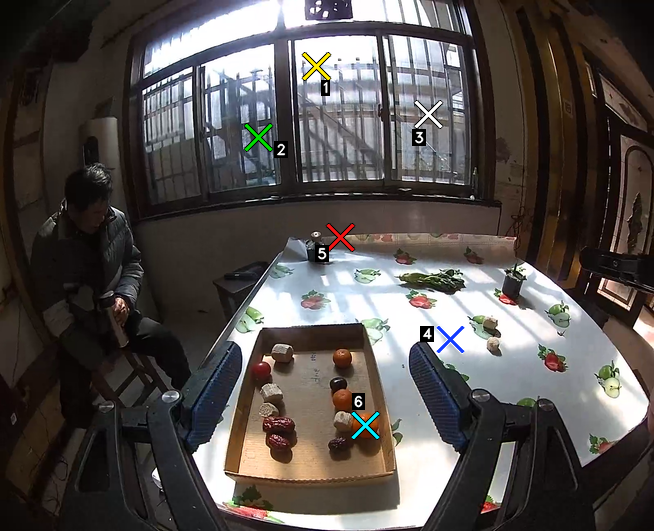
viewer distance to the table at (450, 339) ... 0.45 m
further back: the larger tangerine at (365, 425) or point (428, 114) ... point (428, 114)
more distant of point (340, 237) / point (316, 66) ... point (316, 66)
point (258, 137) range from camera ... 1.42 m
